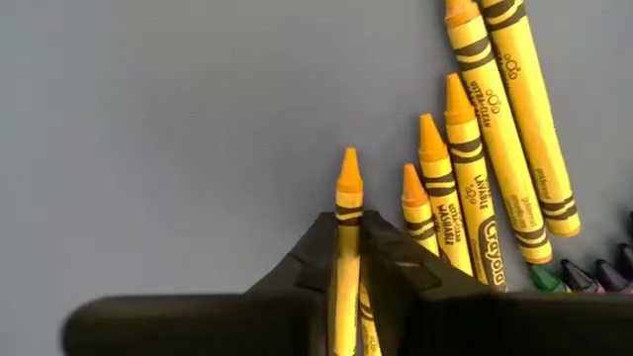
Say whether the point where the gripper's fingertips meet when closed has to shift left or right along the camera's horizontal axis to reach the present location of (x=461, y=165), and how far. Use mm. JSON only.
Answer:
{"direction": "right", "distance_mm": 31}

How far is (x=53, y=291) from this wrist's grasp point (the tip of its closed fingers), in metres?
0.11

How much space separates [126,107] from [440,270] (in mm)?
94

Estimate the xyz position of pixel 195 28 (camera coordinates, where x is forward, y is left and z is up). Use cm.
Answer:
(8.6, 3.2, 4.0)

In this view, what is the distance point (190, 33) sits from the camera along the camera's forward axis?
0.282 feet

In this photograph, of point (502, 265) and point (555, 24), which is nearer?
point (555, 24)

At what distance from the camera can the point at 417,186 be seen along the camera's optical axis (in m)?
0.09

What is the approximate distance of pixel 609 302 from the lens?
36 mm

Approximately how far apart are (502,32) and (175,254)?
0.12 meters

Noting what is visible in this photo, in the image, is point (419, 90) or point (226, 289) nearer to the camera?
point (419, 90)

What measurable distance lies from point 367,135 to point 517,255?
0.216 ft

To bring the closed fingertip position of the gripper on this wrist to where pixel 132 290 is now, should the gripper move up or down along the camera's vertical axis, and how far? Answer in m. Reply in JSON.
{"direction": "down", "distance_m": 0.022}

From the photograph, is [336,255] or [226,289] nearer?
[336,255]

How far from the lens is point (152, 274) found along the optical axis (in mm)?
110

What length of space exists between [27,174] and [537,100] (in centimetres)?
15.1

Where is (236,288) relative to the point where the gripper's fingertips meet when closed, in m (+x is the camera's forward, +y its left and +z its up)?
(0.003, 0.038, -0.020)

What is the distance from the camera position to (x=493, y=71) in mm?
82

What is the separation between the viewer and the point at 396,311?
7.1 cm

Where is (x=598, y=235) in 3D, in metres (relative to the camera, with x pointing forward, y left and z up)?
(0.104, -0.092, -0.019)

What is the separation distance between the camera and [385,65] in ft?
0.29

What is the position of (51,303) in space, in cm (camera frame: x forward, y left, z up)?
(11.4, 9.5, -4.5)

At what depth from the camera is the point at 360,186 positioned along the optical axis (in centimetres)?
9.5

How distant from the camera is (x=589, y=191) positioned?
0.10m

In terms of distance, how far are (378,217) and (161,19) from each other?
0.08 metres
